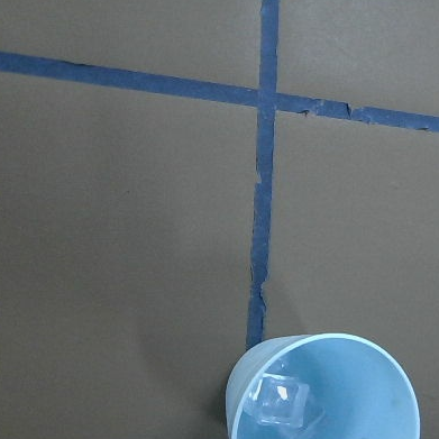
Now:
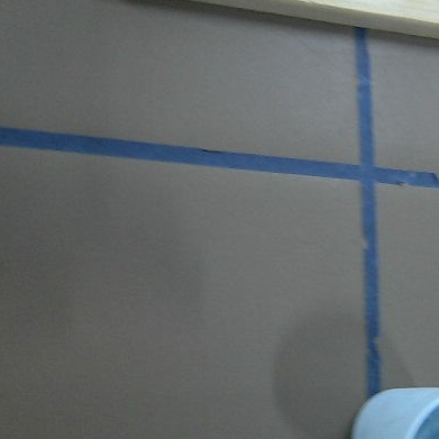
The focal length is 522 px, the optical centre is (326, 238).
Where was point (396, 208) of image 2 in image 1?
[298, 140]
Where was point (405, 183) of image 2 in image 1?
[311, 112]
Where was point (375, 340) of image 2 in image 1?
[262, 285]
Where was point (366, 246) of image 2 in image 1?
[259, 180]
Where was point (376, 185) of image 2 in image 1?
[277, 113]
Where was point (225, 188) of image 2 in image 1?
[92, 105]
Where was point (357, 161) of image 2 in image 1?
[256, 84]
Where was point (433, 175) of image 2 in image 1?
[346, 105]
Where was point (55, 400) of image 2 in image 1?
out of view
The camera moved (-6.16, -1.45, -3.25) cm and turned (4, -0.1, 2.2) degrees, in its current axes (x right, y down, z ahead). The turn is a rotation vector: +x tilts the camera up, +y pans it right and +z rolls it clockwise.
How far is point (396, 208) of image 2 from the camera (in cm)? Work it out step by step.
Match in image 1: (298, 140)
Lens distortion: small
Corrected for the turn = (298, 140) rotated by (-4, 0.1, -2.2) degrees = (296, 178)
Disparity in x = 296 − 396 = -100 px
Pixels from centre = 296 − 326 = -30 px
Depth = (focal length × move right − pixels from centre × move ahead) ÷ disparity = (522 × (-6.16) − (-30) × (-3.25)) ÷ (-100) = (-3215.52 − 97.5) ÷ (-100) = -3313.02 ÷ (-100) = 33.1 cm
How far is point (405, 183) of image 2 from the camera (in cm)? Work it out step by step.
Match in image 1: (311, 112)
Lens distortion: small
Corrected for the turn = (311, 112) rotated by (-4, 0.1, -2.2) degrees = (308, 151)
Disparity in x = 308 − 405 = -97 px
Pixels from centre = 308 − 326 = -18 px
Depth = (focal length × move right − pixels from centre × move ahead) ÷ disparity = (522 × (-6.16) − (-18) × (-3.25)) ÷ (-97) = (-3215.52 − 58.5) ÷ (-97) = -3274.02 ÷ (-97) = 33.8 cm
